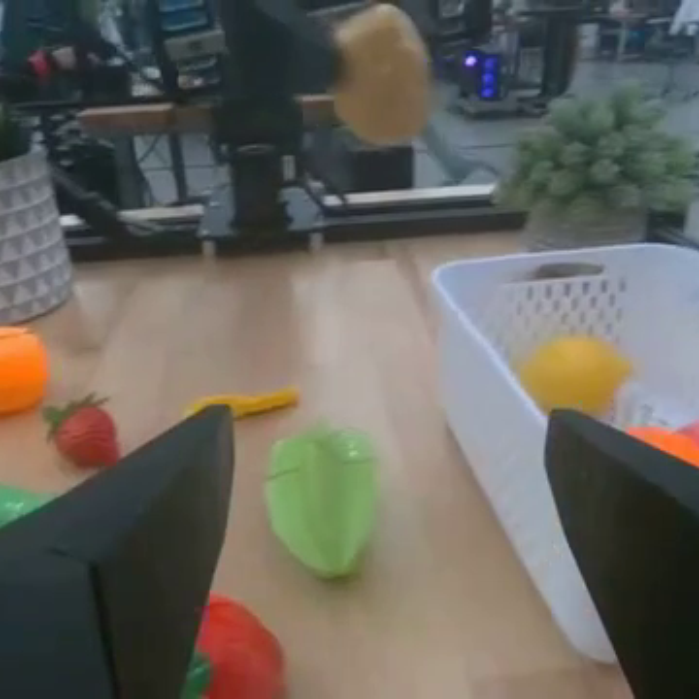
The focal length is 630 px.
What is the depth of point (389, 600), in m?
0.254
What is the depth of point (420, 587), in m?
0.259
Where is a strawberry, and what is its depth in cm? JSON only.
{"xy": [82, 430], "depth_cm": 33.0}
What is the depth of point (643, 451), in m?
0.090
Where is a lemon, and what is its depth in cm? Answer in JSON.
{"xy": [573, 375], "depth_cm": 33.3}
